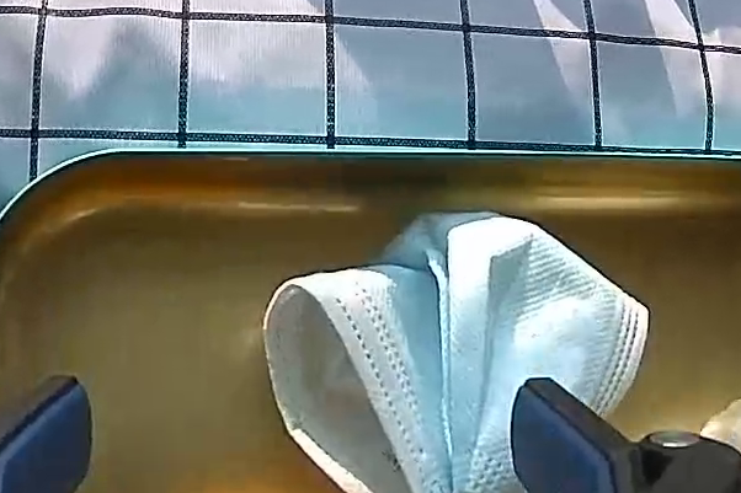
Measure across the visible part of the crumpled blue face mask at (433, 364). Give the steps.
Physical size ≈ 7.9 cm
Edge pixels: (341, 489), (536, 227)
Size in pixels = sqrt((536 - 341)^2 + (489 - 227)^2) = 327 px
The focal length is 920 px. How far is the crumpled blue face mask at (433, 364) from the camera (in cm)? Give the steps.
Depth = focal length * physical size / size in pixels = 920 * 7.9 / 327 = 22.2 cm
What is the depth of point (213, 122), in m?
0.241
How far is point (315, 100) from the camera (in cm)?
24.7
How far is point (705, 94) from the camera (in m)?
0.266
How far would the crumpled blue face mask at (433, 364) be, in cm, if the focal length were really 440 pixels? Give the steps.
Depth = focal length * physical size / size in pixels = 440 * 7.9 / 327 = 10.6 cm
